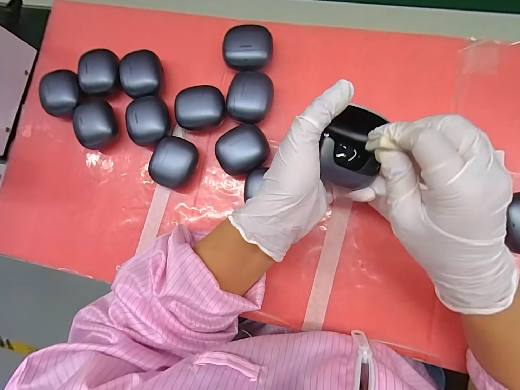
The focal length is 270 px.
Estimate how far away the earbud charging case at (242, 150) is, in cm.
30.2
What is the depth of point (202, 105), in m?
0.299
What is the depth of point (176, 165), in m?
0.294
